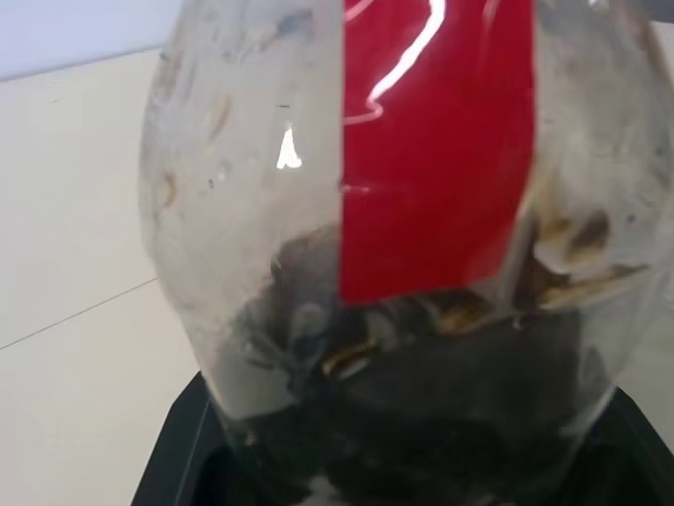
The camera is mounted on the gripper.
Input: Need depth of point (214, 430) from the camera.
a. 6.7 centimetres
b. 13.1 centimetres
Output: a.
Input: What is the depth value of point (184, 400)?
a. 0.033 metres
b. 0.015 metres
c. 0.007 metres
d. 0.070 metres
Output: d.
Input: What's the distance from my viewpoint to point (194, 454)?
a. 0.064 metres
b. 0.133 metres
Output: a.
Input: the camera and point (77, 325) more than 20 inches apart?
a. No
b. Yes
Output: a.
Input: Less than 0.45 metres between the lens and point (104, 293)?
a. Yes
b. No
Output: a.
